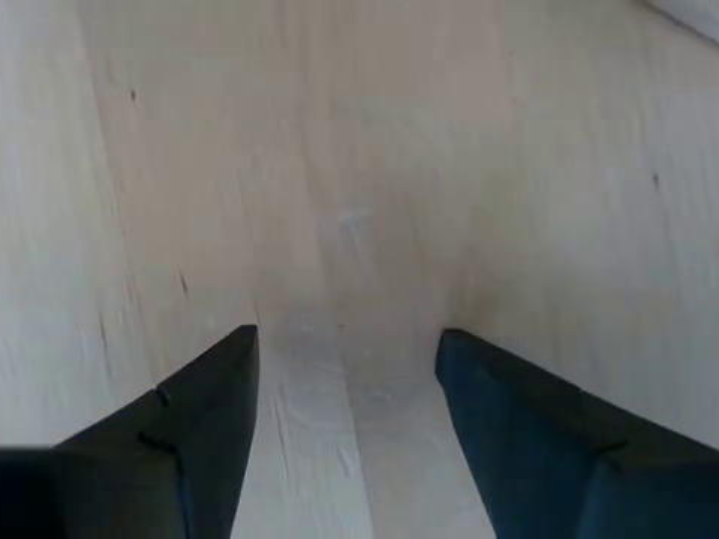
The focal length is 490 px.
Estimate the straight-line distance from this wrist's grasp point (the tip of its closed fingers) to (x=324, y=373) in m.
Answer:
0.010

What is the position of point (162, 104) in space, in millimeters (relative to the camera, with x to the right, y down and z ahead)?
(-41, -35, 98)

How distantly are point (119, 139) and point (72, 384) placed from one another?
57mm

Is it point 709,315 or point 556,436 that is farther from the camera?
point 709,315

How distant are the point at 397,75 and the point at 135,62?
0.054 m

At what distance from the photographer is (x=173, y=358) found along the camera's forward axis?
0.344 ft

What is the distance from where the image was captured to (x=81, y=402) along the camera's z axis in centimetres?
10.7

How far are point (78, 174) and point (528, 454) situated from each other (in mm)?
102

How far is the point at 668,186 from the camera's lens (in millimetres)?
96

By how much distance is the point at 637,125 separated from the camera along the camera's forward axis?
0.095 m

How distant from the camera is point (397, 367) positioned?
0.103 meters

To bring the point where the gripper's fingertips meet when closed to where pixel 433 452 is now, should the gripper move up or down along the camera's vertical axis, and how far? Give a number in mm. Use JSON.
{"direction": "down", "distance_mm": 20}

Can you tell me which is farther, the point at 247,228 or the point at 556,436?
the point at 247,228

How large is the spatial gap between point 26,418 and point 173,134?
76 millimetres

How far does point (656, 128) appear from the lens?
9.5cm

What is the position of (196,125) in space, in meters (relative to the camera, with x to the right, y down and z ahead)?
(-0.034, -0.030, 0.098)

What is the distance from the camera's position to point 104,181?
0.101 metres

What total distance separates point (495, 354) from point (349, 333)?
0.094 feet

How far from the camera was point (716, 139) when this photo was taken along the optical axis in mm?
95

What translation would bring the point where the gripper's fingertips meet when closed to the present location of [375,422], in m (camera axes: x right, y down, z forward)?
(0.004, 0.014, -0.005)

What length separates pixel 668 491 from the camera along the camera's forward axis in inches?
2.06

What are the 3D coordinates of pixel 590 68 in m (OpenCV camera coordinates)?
(0.043, -0.037, 0.094)

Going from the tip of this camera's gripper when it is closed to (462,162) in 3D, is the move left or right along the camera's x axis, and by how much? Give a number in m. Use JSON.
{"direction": "right", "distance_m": 0.020}

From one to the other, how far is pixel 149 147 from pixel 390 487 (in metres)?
0.089
